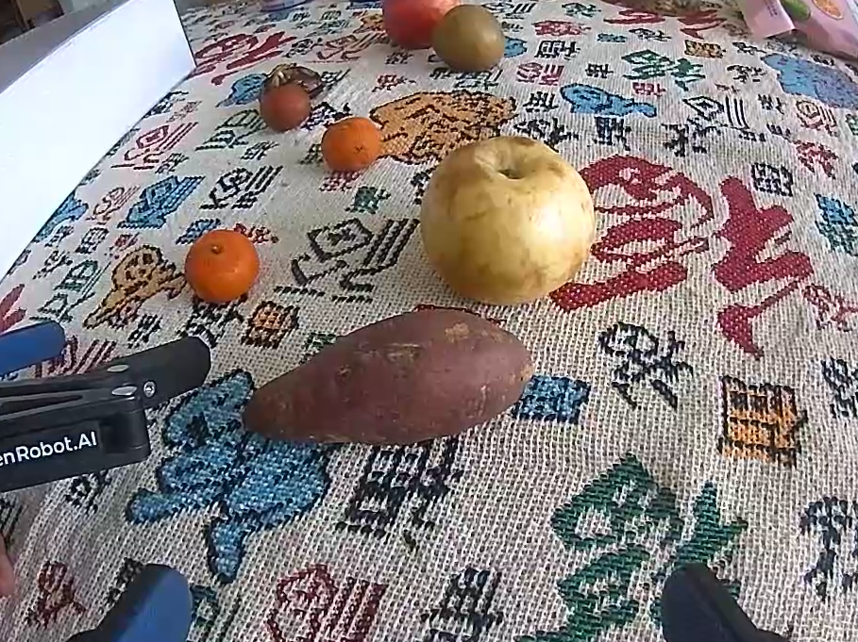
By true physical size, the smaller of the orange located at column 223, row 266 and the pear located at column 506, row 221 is the orange.
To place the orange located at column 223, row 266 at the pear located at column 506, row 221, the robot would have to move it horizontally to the right in the image.
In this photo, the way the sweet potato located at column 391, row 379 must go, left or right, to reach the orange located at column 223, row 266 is left.
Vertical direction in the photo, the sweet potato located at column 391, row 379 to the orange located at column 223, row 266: up.
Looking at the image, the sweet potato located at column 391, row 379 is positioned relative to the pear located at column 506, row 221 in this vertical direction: down.
